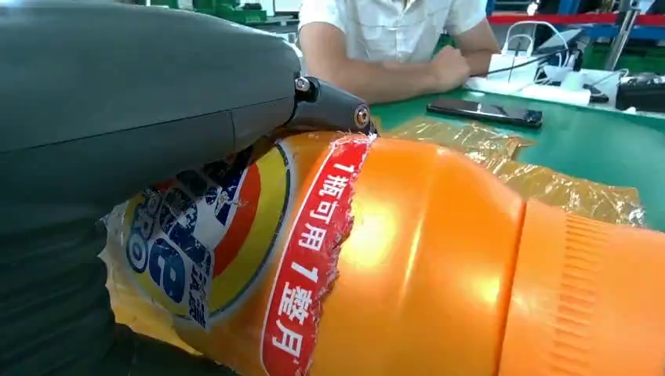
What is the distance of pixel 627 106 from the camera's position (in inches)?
20.28

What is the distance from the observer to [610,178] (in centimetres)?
31.8

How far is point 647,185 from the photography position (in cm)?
30.2

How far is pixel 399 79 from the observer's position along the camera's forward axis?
56.3 cm

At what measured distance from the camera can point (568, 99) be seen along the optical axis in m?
0.546

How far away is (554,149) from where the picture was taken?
38.2 cm
